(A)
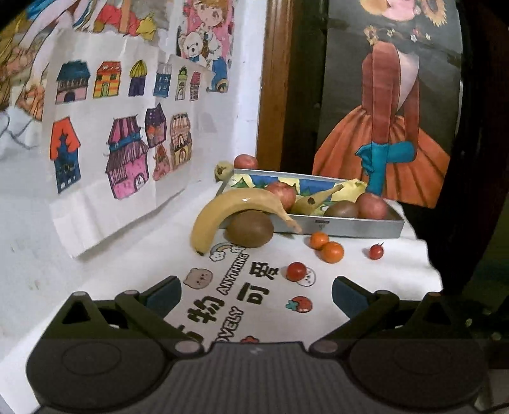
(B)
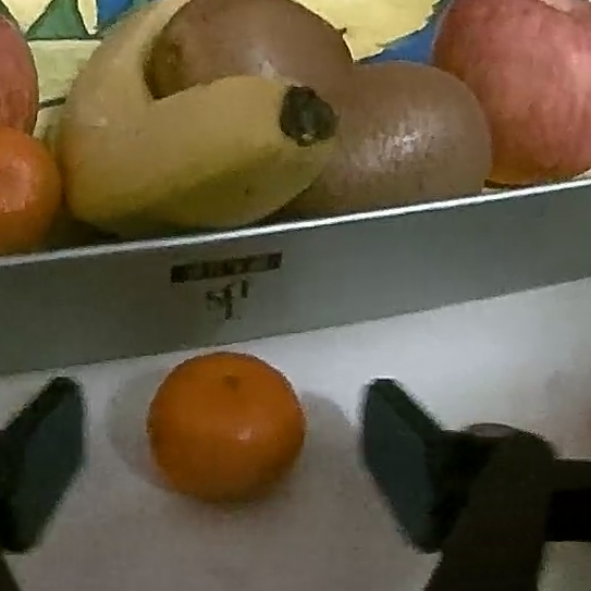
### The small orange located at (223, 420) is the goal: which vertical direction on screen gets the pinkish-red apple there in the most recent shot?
down

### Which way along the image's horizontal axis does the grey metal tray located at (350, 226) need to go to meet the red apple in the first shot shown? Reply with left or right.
left

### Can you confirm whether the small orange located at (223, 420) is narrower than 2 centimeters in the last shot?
no

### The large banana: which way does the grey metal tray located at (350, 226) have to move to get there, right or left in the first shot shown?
left

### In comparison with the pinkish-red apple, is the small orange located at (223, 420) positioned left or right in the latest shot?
left

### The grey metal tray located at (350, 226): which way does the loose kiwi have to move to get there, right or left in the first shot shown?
right

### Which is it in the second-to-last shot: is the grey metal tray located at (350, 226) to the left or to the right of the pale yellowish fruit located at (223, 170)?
right

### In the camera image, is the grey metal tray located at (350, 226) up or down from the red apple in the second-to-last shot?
down

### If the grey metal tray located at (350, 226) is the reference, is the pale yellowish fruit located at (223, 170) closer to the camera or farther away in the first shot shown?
farther

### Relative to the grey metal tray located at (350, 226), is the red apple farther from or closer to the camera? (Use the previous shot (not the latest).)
farther

